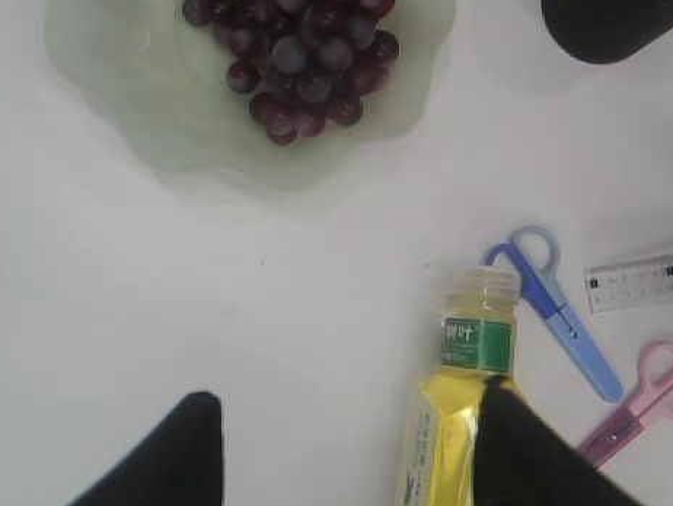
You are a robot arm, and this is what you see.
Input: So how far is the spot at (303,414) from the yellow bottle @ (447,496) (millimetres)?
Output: approx. 97 mm
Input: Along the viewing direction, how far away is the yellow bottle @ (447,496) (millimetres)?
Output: approx. 381 mm
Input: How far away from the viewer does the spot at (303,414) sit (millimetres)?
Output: approx. 427 mm
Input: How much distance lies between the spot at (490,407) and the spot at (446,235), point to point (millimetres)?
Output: approx. 346 mm
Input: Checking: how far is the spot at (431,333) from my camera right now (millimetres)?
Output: approx. 444 mm
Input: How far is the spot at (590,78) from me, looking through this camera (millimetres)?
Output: approx. 478 mm
